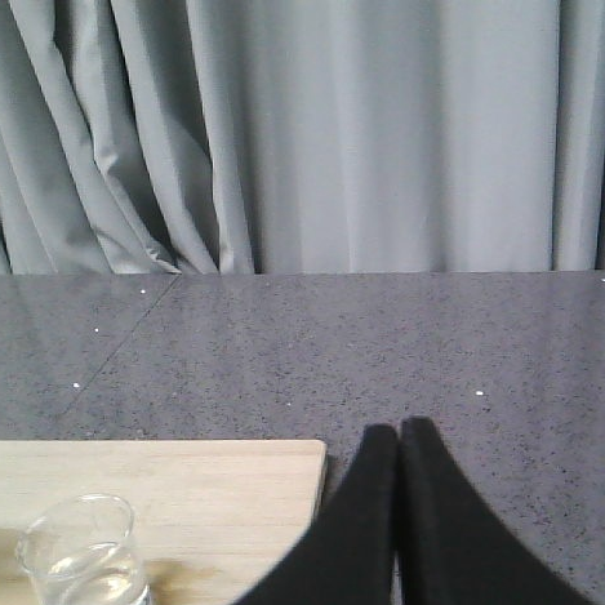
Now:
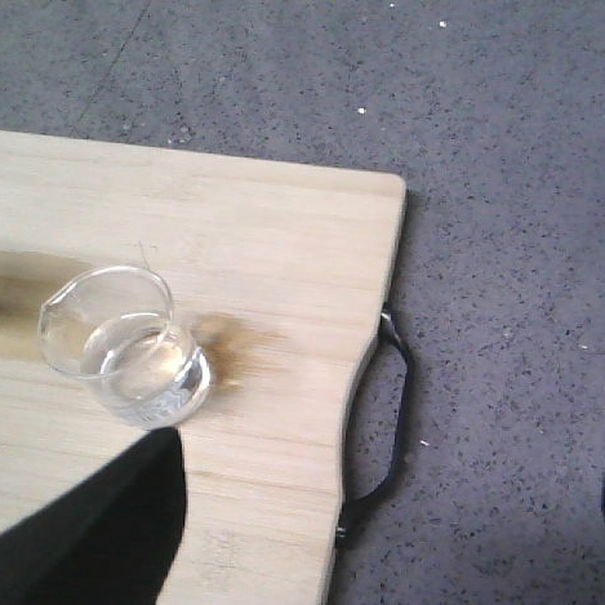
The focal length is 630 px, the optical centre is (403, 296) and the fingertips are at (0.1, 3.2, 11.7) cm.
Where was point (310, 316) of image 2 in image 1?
[243, 551]
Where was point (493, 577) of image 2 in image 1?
out of view
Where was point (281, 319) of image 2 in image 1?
[218, 557]
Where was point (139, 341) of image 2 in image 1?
[97, 572]
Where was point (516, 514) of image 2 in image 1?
out of view
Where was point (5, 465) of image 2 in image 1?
out of view
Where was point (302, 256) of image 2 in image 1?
[238, 506]
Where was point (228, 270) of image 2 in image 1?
[174, 524]
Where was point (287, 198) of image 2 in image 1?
[226, 465]
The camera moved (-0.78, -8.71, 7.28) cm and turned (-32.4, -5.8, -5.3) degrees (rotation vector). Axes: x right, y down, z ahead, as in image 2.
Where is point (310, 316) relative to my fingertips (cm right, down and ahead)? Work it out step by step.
Match in image 1: (243, 551)
Lens distortion: small
Without the rotation = (243, 551) rotated by (32.4, 5.8, 5.3) degrees = (312, 168)
Shift in y = 168 − 316 = -148 px
Pixels from centre = 168 − 296 = -128 px
Depth = (focal length × move down − pixels from centre × move ahead) ÷ shift = (630 × (-8.71) − (-128) × 7.28) ÷ (-148) = (-5487.3 − (-931.84)) ÷ (-148) = -4555.46 ÷ (-148) = 30.8 cm
Right of the camera = (x − centre x) × depth ÷ focal length = (310 − 403) × 30.8 ÷ 630 = -4.5 cm
Down from the camera = (y − centre y) × depth ÷ focal length = (316 − 296) × 30.8 ÷ 630 = 1.0 cm
From the fingertips = (right, down, depth) − fingertips = (-4.5, 1.0, 30.8) − (0.1, 3.2, 11.7) = (-4.6, -2.2, 19.1) cm
Between the fingers? no
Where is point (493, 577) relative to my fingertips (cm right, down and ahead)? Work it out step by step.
Match in image 1: out of view, so can't triangulate
Depth by eye ≈ 25.8 cm
Right of the camera = (x − centre x) × depth ÷ focal length = (493 − 403) × 25.8 ÷ 630 = 3.7 cm
Down from the camera = (y − centre y) × depth ÷ focal length = (577 − 296) × 25.8 ÷ 630 = 11.5 cm
From the fingertips = (right, down, depth) − fingertips = (3.7, 11.5, 25.8) − (0.1, 3.2, 11.7) = (3.6, 8.3, 14.1) cm
Between the fingers? no
